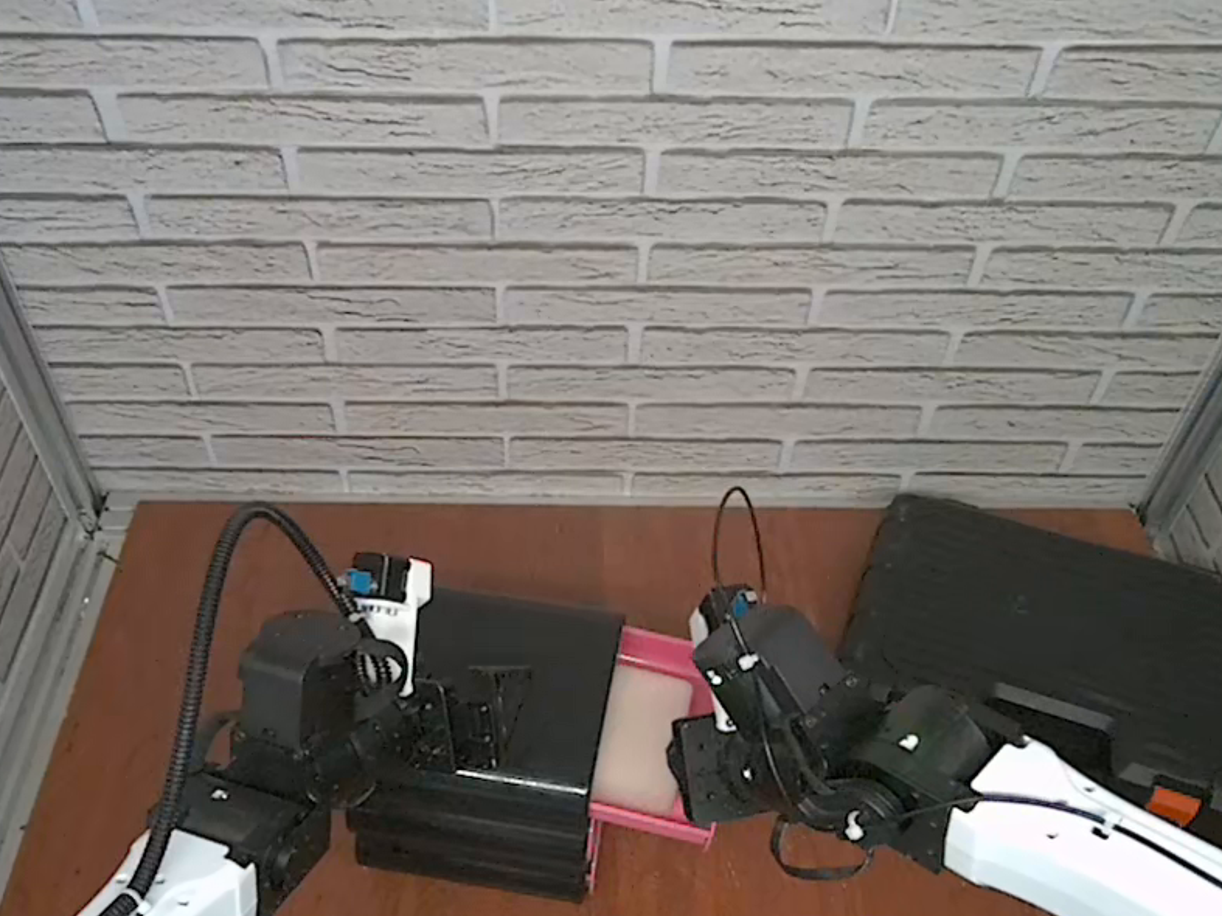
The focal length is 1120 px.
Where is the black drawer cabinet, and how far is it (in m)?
(511, 814), 0.812 m
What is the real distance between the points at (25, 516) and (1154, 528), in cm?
122.8
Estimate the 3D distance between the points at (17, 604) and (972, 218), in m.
0.996
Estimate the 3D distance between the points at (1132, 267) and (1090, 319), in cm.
6.1
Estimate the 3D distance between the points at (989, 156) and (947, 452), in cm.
33.7
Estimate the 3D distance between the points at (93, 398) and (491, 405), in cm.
41.4
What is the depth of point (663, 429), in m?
1.214
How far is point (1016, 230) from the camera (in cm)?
103.0
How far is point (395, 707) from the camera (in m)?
0.719
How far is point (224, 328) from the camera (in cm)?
110.8
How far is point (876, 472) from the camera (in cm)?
125.0
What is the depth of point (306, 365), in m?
1.142
